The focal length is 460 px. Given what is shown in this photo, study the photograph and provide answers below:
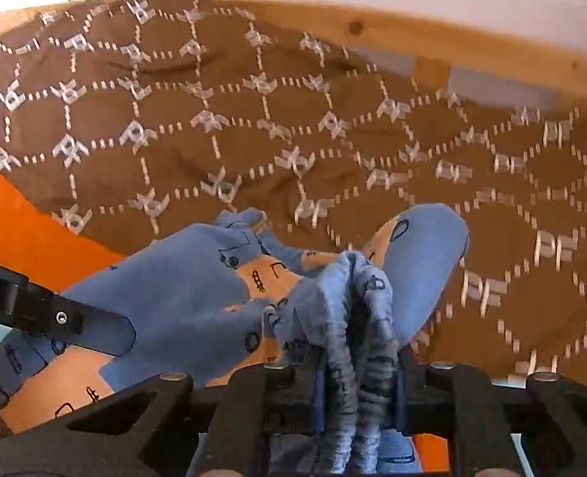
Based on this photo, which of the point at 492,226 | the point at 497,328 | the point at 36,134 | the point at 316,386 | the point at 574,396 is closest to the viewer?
the point at 574,396

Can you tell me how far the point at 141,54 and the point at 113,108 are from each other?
103 millimetres

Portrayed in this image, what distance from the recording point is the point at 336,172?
1.453 feet

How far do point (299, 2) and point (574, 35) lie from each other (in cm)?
38.0

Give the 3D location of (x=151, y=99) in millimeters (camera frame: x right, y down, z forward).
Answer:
(-151, -143, 466)

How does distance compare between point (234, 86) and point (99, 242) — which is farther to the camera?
point (234, 86)

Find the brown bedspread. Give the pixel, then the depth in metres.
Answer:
[480,149], 0.480 metres

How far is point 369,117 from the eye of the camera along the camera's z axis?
52.2 cm

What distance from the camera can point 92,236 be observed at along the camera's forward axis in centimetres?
38.3

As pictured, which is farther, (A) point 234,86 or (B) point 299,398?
(A) point 234,86

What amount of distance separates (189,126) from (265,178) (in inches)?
3.78

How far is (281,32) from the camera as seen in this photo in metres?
0.56

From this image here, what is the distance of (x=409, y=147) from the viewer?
1.633ft

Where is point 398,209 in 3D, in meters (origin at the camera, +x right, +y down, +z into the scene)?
(0.084, -0.023, 0.373)

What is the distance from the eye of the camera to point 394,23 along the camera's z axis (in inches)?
21.82

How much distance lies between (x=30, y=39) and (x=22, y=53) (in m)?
0.03

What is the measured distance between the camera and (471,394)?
8.1 cm

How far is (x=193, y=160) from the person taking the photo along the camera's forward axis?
0.43 m

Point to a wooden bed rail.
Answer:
(417,34)
